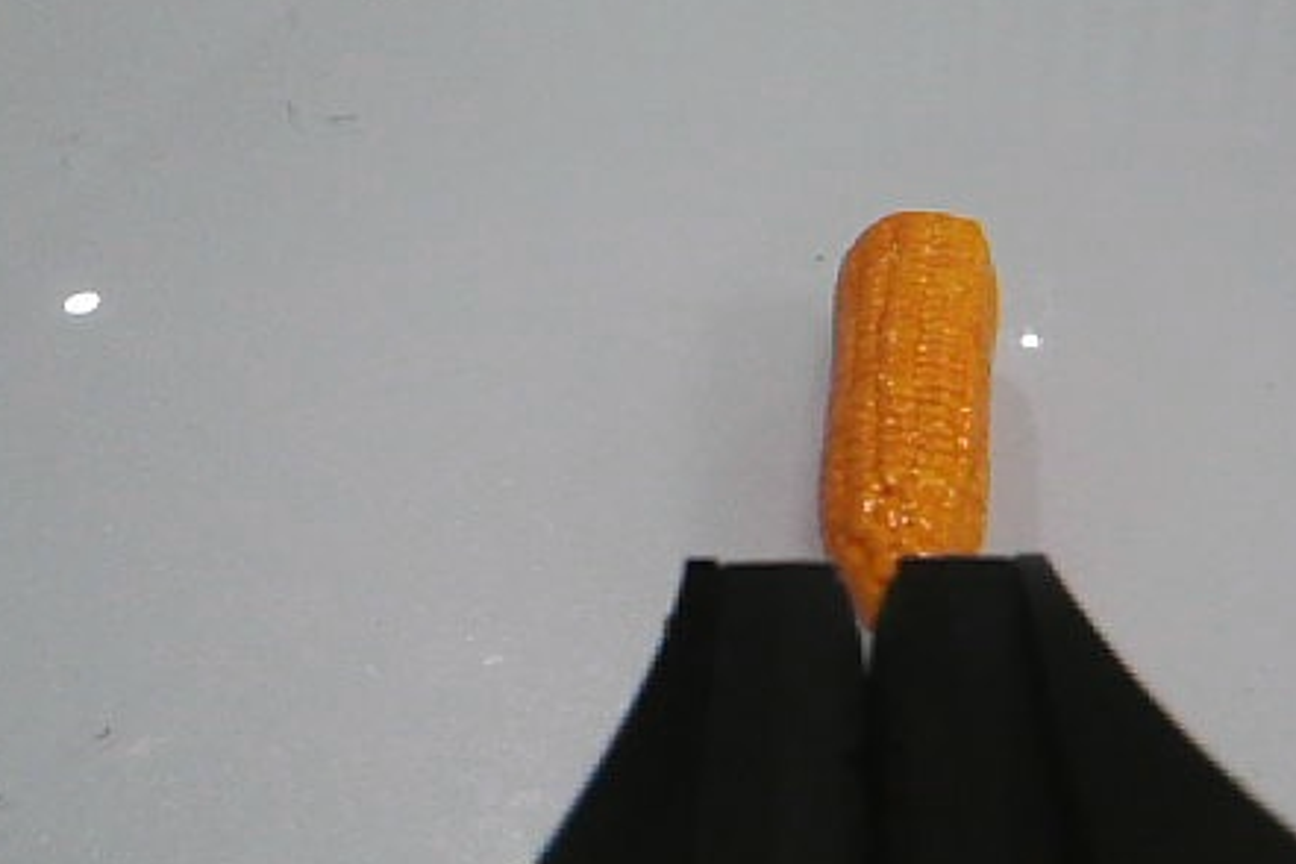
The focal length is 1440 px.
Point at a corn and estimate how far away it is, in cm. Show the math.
Location: (912, 395)
Edge pixels: (826, 416), (988, 424)
Span in the image = √((988 − 826)² + (424 − 416)²) = 162 px
Real span ≈ 3.7 cm
Distance = focal length × real span / span in the image = 1440 × 3.7 / 162 = 32.9 cm
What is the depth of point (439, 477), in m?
0.368
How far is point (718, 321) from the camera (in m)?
0.426
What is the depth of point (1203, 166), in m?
0.508
